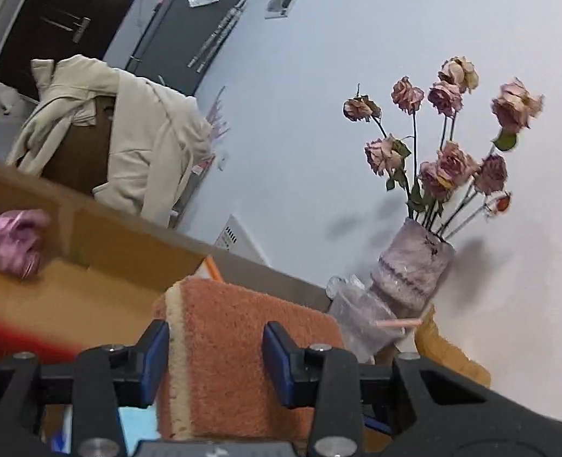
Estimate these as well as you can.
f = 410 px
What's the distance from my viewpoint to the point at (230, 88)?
~235.4 cm.
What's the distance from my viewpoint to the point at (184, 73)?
~285.6 cm.
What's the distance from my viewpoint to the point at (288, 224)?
~136.2 cm.
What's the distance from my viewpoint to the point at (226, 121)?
~218.8 cm.
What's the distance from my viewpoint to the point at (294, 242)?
~130.5 cm.
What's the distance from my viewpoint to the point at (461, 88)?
~67.9 cm.
